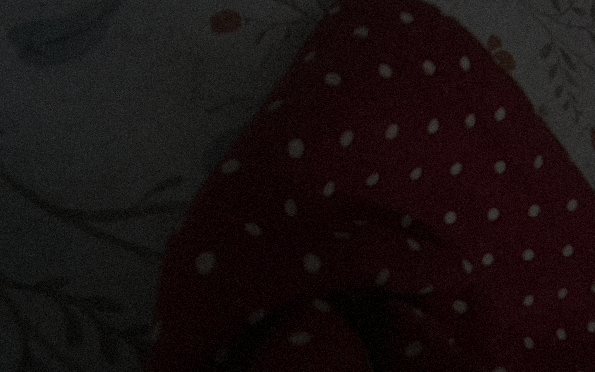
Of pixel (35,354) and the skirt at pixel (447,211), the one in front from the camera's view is pixel (35,354).
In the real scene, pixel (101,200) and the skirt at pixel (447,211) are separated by 0.079 meters, point to point.
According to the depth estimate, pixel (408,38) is 0.122 meters from the camera.
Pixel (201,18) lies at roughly 0.127 meters from the camera.
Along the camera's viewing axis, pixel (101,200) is 0.111 meters out.
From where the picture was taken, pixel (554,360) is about 0.130 meters away.
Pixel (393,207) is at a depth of 0.115 meters.
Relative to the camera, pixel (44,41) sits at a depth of 0.114 meters.
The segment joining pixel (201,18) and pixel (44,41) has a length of 0.034 meters.
